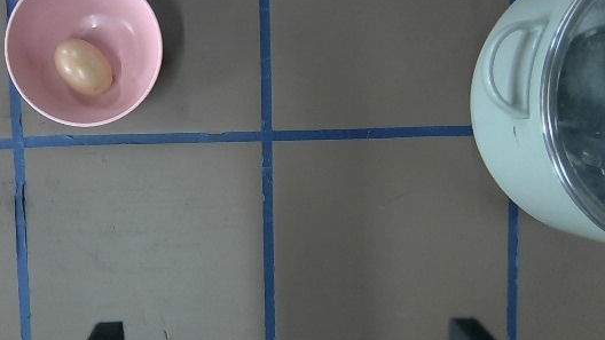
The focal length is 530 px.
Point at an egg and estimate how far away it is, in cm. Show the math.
Location: (84, 69)
Endpoints: (59, 43), (105, 89)
Span in pixels = sqrt((105 - 59)^2 + (89 - 43)^2) = 65 px
Real span: about 5.8 cm
Depth = focal length * real span / span in pixels = 530 * 5.8 / 65 = 47.3 cm
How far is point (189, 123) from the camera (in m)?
0.51
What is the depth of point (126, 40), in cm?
50.3
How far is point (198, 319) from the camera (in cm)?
52.3
